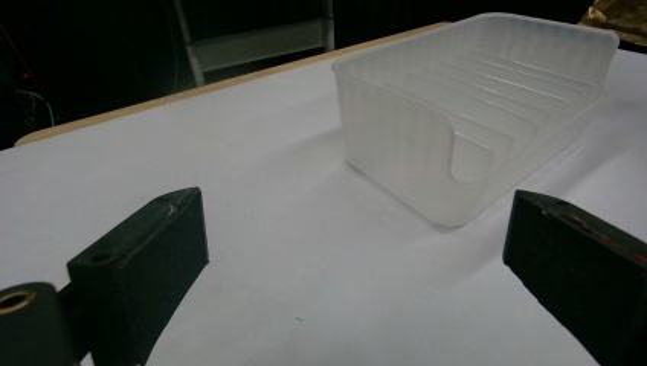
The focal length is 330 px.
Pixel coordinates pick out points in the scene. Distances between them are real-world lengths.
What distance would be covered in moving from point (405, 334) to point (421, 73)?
24.6 centimetres

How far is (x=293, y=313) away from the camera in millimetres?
203

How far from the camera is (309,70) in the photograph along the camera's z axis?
506mm

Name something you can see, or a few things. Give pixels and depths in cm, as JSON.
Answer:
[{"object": "ribbed tray", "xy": [475, 107], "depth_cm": 28.8}]

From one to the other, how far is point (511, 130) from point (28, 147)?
0.491m

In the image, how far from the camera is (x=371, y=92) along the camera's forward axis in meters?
0.233

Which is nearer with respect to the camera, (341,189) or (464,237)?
(464,237)

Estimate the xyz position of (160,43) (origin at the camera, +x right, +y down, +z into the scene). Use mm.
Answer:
(-747, -643, 1510)

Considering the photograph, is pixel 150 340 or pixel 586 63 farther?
pixel 586 63

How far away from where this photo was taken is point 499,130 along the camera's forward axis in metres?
0.266

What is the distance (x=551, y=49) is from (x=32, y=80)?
76.00 inches

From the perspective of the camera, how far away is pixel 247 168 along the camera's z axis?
0.319 metres

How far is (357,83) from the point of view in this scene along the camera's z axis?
24.0 centimetres

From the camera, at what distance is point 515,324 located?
19.1 centimetres

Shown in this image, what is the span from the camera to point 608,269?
62mm

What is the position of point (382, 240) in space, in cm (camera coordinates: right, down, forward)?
(4.3, 4.2, 24.4)

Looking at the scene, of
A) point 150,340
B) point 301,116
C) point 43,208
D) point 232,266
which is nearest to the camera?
point 150,340
